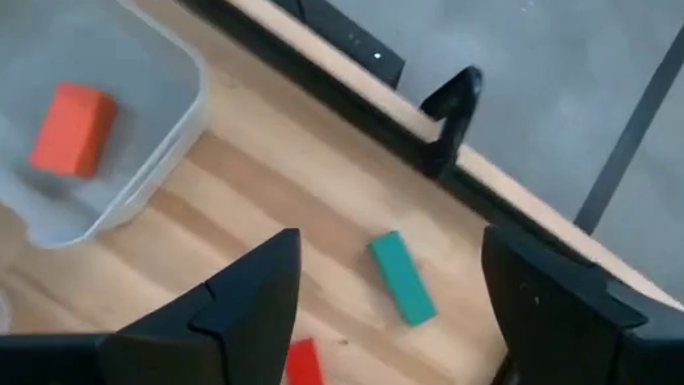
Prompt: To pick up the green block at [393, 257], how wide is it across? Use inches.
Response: 1.0 inches

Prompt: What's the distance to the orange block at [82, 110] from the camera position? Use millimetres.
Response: 288 millimetres

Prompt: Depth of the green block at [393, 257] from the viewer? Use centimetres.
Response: 33.0 centimetres

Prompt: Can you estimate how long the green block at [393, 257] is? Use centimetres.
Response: 7.2 centimetres

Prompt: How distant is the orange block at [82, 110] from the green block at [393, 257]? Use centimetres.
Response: 24.4 centimetres

